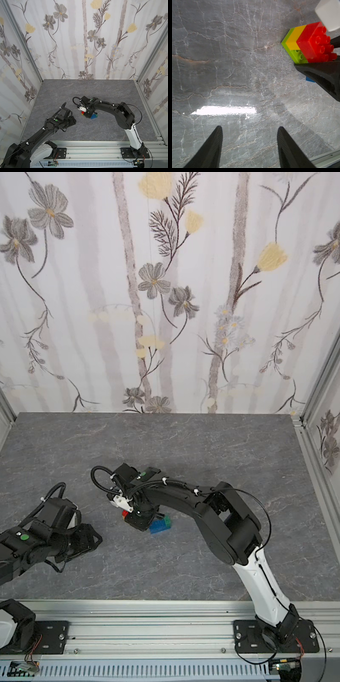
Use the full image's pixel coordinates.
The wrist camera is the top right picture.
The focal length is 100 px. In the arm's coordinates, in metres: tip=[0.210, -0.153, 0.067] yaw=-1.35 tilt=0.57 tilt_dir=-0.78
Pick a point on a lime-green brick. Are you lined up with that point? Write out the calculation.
Lime-green brick: at (297, 55)
Where the gripper would land: (228, 105)
Gap right in the picture ≈ 0.117 m
Gap up in the picture ≈ 0.063 m
Picture right, in the arm's axes = (cos(yaw), sin(yaw)) = (cos(-1.35), sin(-1.35)) = (0.219, -0.976)
Picture up, in the arm's axes = (-sin(yaw), cos(yaw)) = (0.976, 0.219)
Move = gap right × picture right + gap up × picture up = 0.117 × (0.219, -0.976) + 0.063 × (0.976, 0.219) = (0.087, -0.100) m
Target = tip + move = (0.210, -0.153) + (0.087, -0.100) = (0.297, -0.253) m
Length of the move = √(0.087² + (-0.100)²) = 0.133 m
Lined up (within 0.02 m)? 0.133 ≥ 0.02, so no
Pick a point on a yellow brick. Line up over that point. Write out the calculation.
Yellow brick: at (294, 37)
Where the gripper would land: (228, 105)
Gap right in the picture ≈ 0.098 m
Gap up in the picture ≈ 0.089 m
Picture right, in the arm's axes = (cos(yaw), sin(yaw)) = (cos(-1.35), sin(-1.35)) = (0.219, -0.976)
Picture up, in the arm's axes = (-sin(yaw), cos(yaw)) = (0.976, 0.219)
Move = gap right × picture right + gap up × picture up = 0.098 × (0.219, -0.976) + 0.089 × (0.976, 0.219) = (0.108, -0.076) m
Target = tip + move = (0.210, -0.153) + (0.108, -0.076) = (0.318, -0.229) m
Length of the move = √(0.108² + (-0.076)²) = 0.132 m
Already lined up (within 0.02 m)? 0.132 ≥ 0.02, so no
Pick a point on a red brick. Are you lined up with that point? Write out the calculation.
Red brick: at (312, 42)
Where the gripper would land: (228, 105)
Gap right in the picture ≈ 0.105 m
Gap up in the picture ≈ 0.080 m
Picture right, in the arm's axes = (cos(yaw), sin(yaw)) = (cos(-1.35), sin(-1.35)) = (0.219, -0.976)
Picture up, in the arm's axes = (-sin(yaw), cos(yaw)) = (0.976, 0.219)
Move = gap right × picture right + gap up × picture up = 0.105 × (0.219, -0.976) + 0.080 × (0.976, 0.219) = (0.101, -0.085) m
Target = tip + move = (0.210, -0.153) + (0.101, -0.085) = (0.311, -0.238) m
Length of the move = √(0.101² + (-0.085)²) = 0.132 m
Lined up (within 0.02 m)? 0.132 ≥ 0.02, so no
